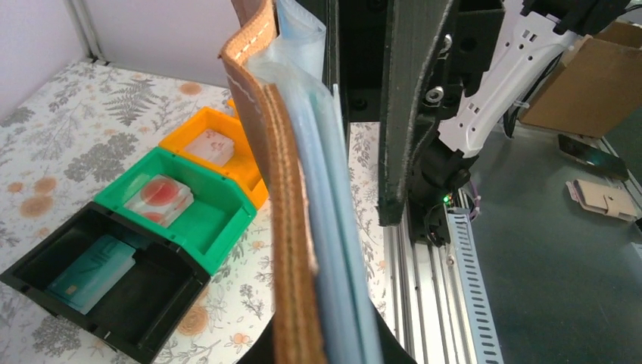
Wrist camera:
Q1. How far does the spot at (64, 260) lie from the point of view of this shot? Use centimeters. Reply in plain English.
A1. The spot at (64, 260) has a depth from the camera of 41.1 centimeters.

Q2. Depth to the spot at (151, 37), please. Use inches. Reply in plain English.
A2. The z-distance from the camera to the spot at (151, 37) is 29.4 inches.

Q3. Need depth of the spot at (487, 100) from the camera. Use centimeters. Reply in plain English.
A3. From the viewpoint of this photo, the spot at (487, 100) is 44.6 centimeters away.

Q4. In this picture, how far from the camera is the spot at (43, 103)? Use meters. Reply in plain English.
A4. From where the picture was taken, the spot at (43, 103) is about 0.625 meters away.

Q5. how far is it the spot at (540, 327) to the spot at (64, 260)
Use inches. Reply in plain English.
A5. The estimated distance from the spot at (64, 260) to the spot at (540, 327) is 26.5 inches.

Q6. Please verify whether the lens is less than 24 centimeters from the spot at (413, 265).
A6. No.

